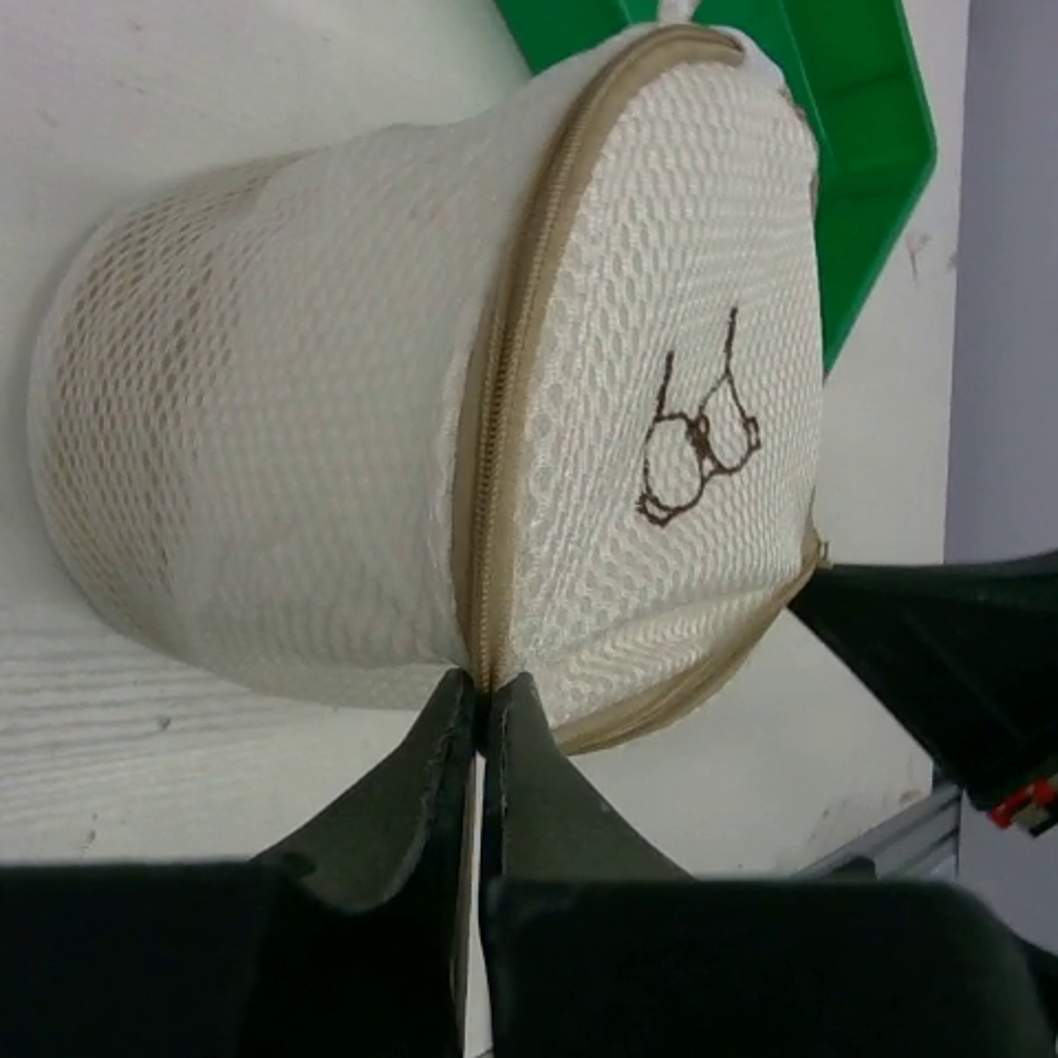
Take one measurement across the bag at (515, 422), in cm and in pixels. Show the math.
Actual size ~ 20.6 cm
Opposite edges: (68, 574), (817, 320)
Size in the image = sqrt((817 - 68)**2 + (574 - 320)**2) = 791 px
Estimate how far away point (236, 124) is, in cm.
26.9
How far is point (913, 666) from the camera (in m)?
0.270
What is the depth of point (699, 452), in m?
0.179
